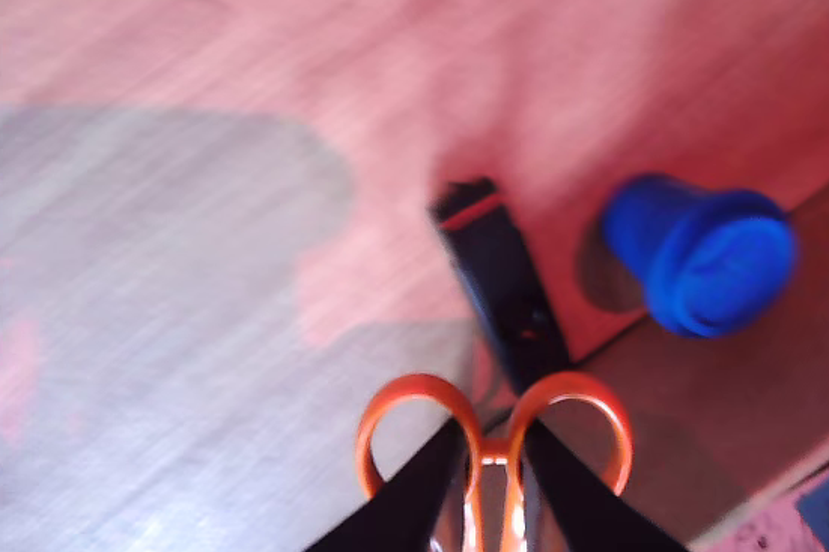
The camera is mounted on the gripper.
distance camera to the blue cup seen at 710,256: 6 in
